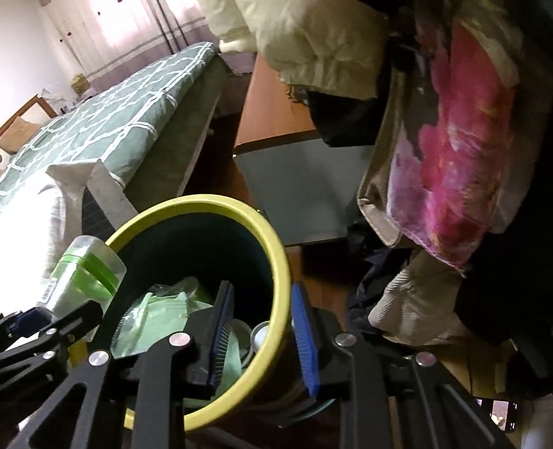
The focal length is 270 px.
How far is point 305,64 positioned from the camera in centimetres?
16.9

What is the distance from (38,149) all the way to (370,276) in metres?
2.601

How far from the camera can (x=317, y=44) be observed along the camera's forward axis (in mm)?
143

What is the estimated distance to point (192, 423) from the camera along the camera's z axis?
13.1cm

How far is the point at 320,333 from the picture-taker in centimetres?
8.1

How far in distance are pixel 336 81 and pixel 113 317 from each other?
325 mm

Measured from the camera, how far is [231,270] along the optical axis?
0.320 metres

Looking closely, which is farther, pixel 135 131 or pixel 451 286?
pixel 135 131

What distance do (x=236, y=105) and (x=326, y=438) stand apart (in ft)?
7.839

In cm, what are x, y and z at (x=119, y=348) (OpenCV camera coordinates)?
(-15.8, 12.7, 21.5)

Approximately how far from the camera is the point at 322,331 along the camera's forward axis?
0.271 ft

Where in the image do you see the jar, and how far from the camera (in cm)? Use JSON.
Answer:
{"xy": [86, 279], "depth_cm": 15.4}

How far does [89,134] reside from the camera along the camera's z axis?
105.9cm

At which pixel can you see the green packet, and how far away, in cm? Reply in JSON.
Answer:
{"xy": [160, 309], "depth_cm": 25.8}

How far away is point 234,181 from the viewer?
1526 mm

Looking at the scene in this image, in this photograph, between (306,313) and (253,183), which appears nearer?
(306,313)

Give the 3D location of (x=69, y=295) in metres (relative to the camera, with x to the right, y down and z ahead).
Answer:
(-0.142, 0.050, 0.138)

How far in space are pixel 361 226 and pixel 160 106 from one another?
3.066ft

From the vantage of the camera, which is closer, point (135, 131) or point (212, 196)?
point (212, 196)
